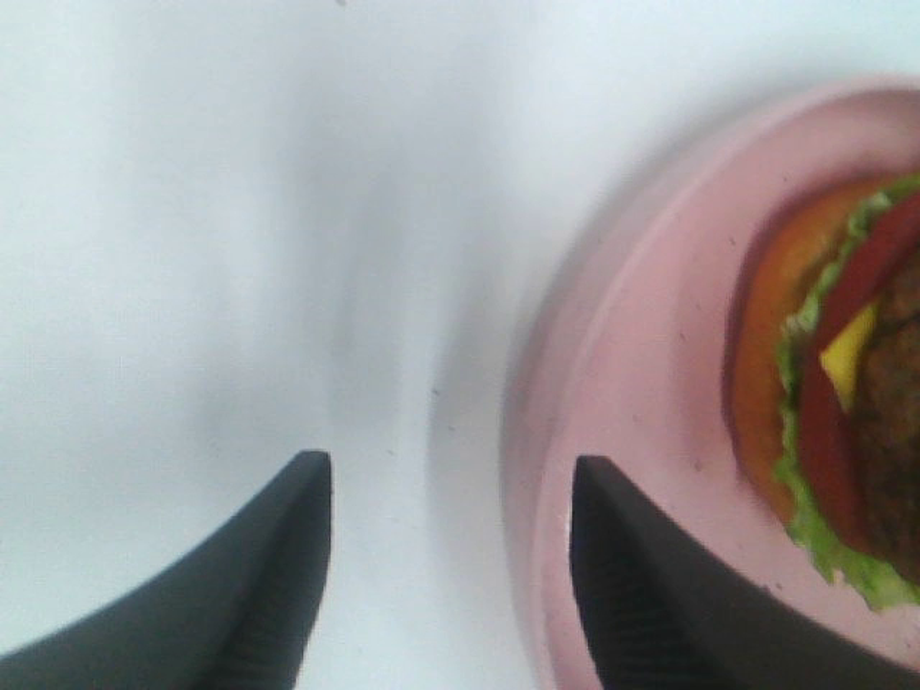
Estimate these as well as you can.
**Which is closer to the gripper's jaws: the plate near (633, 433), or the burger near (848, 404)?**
the plate

